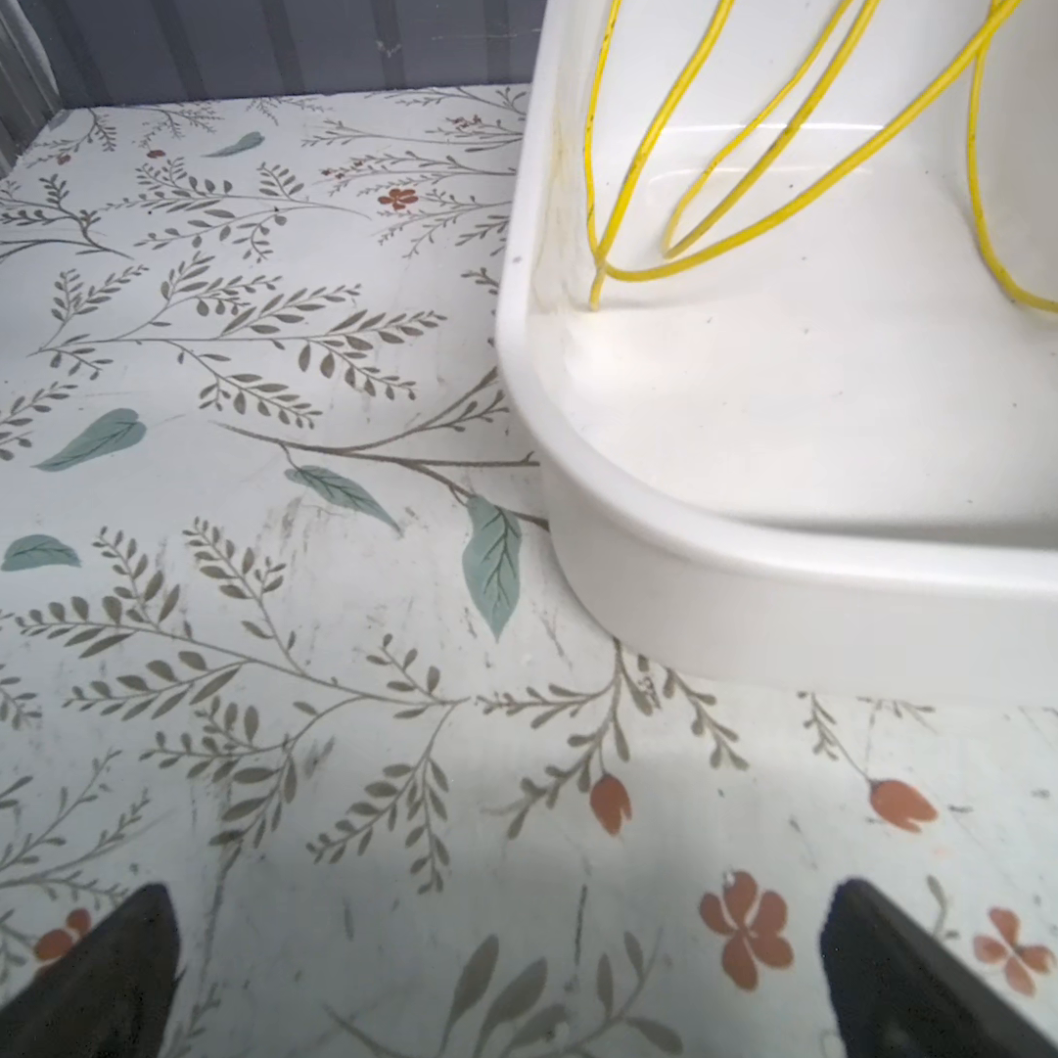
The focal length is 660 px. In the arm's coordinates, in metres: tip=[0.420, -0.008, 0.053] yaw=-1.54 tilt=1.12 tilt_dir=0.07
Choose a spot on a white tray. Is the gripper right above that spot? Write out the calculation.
White tray: at (881, 483)
Spot straight below the gripper: (510, 959)
Error right in the picture ≈ 0.098 m
Error up in the picture ≈ 0.096 m
Picture right, in the arm's axes = (cos(yaw), sin(yaw)) = (cos(-1.54), sin(-1.54)) = (0.031, -1.000)
Picture up, in the arm's axes = (-sin(yaw), cos(yaw)) = (1.000, 0.031)
Move = error right · picture right + error up · picture up = 0.098 · (0.031, -1.000) + 0.096 · (1.000, 0.031) = (0.099, -0.095) m
New position = tip + move = (0.420, -0.008) + (0.099, -0.095) = (0.519, -0.103) m
Distance to move = √(0.099² + (-0.095)²) = 0.137 m
Lined up (within 0.02 m)? 0.137 ≥ 0.02, so no
